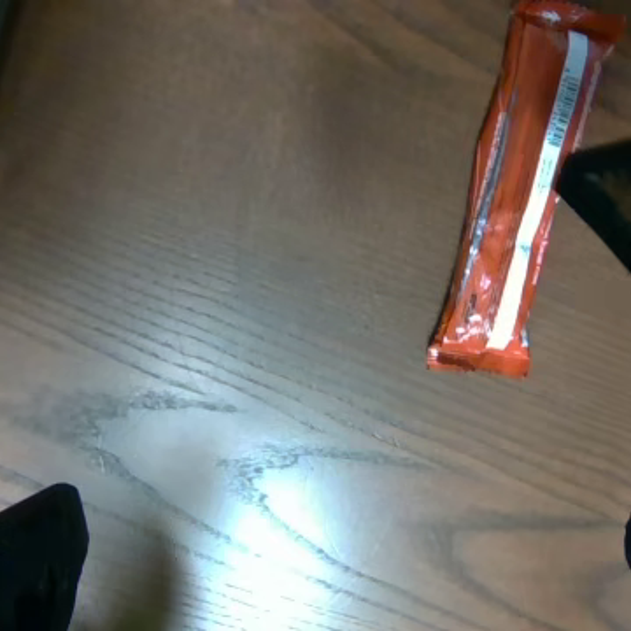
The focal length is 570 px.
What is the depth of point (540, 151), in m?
0.255
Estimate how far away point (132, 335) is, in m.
0.282
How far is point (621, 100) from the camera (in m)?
0.276
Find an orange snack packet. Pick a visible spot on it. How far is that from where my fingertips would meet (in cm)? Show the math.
Where the fingertips would meet: at (348, 518), depth ~ 9.5 cm
Orange snack packet: at (563, 37), depth ~ 25.3 cm
Forward = object depth - fingertip depth = 25.3 - 9.5 = 15.8 cm
Right of the fingertips ~ 9.4 cm
Down from the fingertips ~ -15.9 cm
Total distance = sqrt(forward**2 + right**2 + down**2) = sqrt(15.8**2 + 9.4**2 + (-15.9)**2) = 24.3 cm
